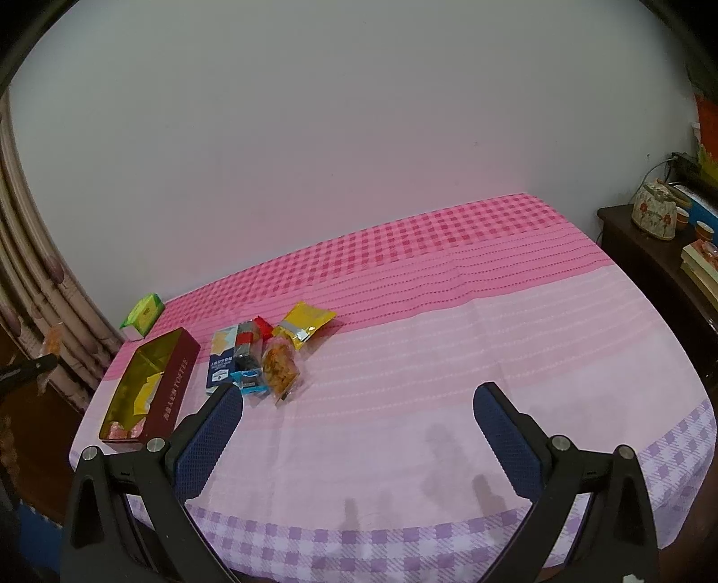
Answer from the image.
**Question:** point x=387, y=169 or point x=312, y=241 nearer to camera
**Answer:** point x=387, y=169

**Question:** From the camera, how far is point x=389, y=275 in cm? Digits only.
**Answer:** 42.3

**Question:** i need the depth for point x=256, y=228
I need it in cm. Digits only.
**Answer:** 58.7

